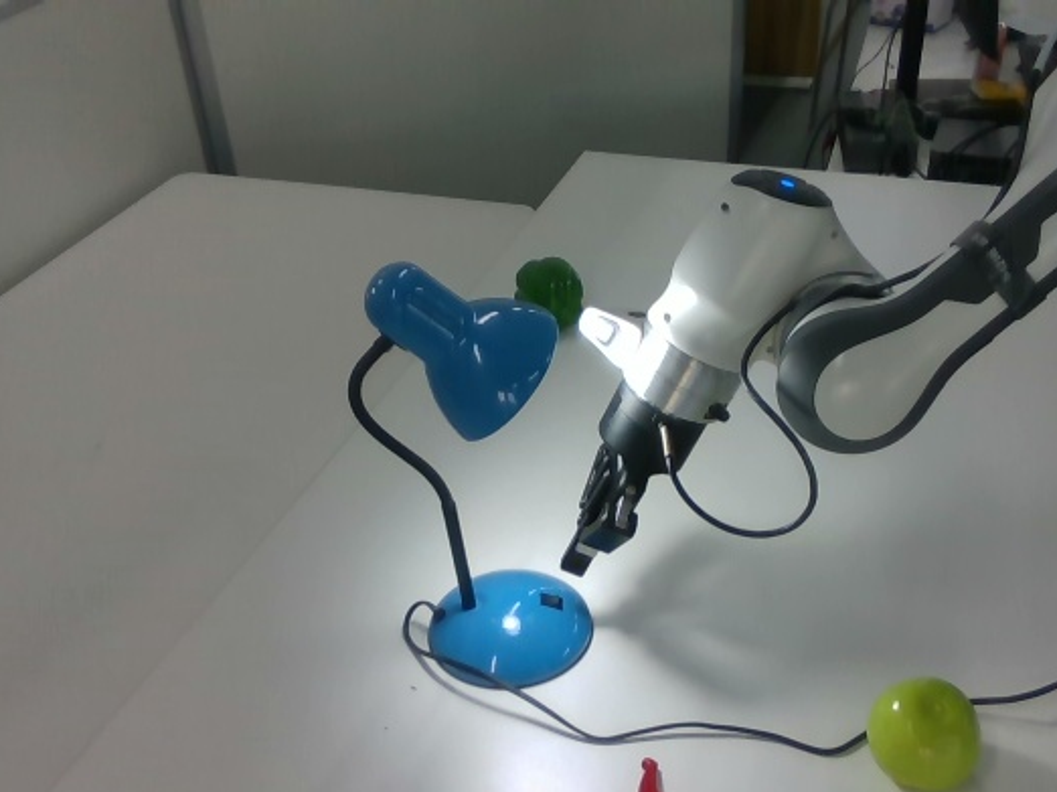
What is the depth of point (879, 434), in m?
0.808
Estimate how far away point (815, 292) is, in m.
0.858
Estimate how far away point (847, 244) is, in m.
0.864
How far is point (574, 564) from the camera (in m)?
1.004
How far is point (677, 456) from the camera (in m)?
0.933
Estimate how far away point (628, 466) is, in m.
0.931
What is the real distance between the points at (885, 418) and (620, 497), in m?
0.225
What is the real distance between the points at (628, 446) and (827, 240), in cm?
20.7
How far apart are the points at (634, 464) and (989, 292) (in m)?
0.285
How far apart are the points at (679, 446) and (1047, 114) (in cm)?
33.5
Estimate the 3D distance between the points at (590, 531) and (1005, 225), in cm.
37.4
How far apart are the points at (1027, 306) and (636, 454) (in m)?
0.294
